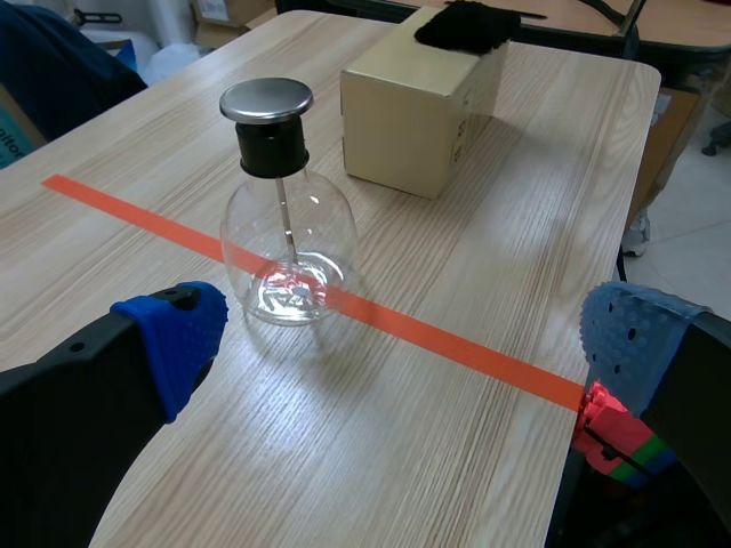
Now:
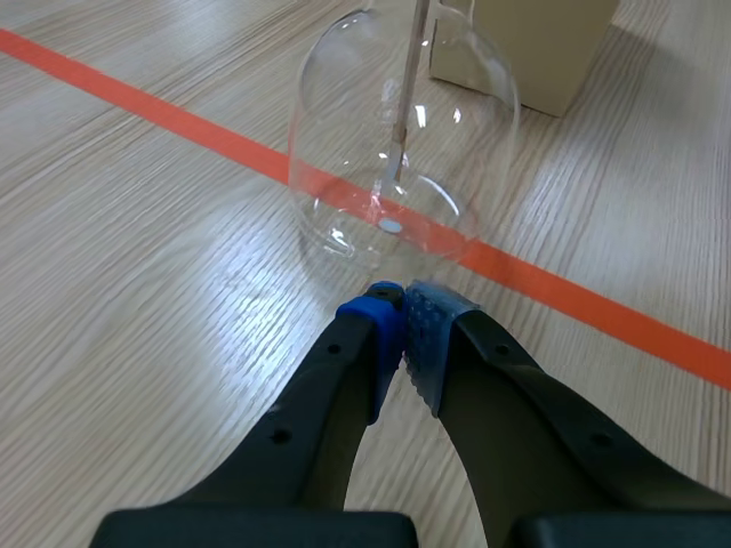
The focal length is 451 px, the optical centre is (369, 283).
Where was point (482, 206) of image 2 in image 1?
[366, 272]
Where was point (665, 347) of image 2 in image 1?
[469, 358]
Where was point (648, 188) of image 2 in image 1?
[487, 248]
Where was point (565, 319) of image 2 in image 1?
[406, 344]
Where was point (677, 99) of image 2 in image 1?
[529, 175]
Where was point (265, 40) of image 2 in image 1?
[232, 162]
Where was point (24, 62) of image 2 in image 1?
[74, 197]
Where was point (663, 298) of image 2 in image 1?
[476, 326]
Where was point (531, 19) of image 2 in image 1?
[398, 141]
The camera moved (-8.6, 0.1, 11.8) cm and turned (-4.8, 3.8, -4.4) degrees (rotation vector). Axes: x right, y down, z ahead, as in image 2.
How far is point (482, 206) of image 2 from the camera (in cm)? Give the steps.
In image 1: (366, 272)
Lens distortion: small
Without the rotation = (366, 272) rotated by (4.8, -3.8, 4.4) degrees = (338, 233)
Disparity in x = 338 - 482 = -144 px
Pixels from centre = 338 - 369 = -31 px
Depth = (focal length * move right - pixels from centre * move ahead) / disparity = (451 * (-8.6) - (-31) * 11.8) / (-144) = (-3878.6 - (-365.8)) / (-144) = -3512.8 / (-144) = 24.4 cm
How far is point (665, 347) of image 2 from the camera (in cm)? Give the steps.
In image 1: (469, 358)
Lens distortion: small
Without the rotation = (469, 358) rotated by (4.8, -3.8, 4.4) degrees = (433, 325)
Disparity in x = 433 - 665 = -232 px
Pixels from centre = 433 - 369 = 64 px
Depth = (focal length * move right - pixels from centre * move ahead) / disparity = (451 * (-8.6) - 64 * 11.8) / (-232) = (-3878.6 - 755.2) / (-232) = -4633.8 / (-232) = 20.0 cm
